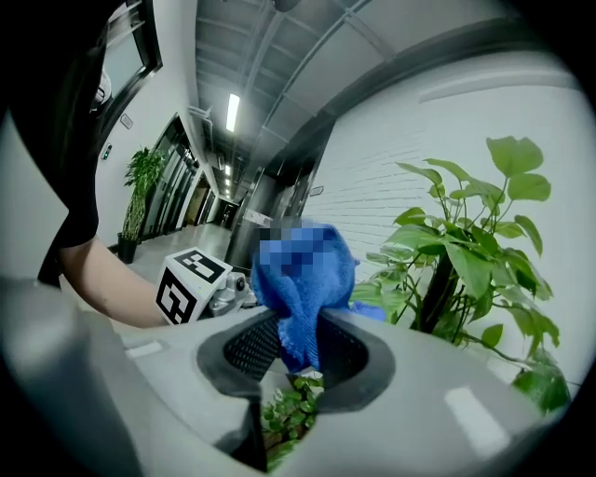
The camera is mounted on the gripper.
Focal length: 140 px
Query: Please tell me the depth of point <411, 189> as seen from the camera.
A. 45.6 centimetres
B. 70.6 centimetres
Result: B
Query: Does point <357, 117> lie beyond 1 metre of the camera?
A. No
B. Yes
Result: B
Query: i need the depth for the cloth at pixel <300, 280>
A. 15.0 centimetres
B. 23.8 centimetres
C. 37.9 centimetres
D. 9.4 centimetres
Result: D
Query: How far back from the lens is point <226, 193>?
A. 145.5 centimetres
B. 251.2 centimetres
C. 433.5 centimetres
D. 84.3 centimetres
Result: C
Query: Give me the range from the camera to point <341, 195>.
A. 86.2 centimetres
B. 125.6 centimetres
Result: B
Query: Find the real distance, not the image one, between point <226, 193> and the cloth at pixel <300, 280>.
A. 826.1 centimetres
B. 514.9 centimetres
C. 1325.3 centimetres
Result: B
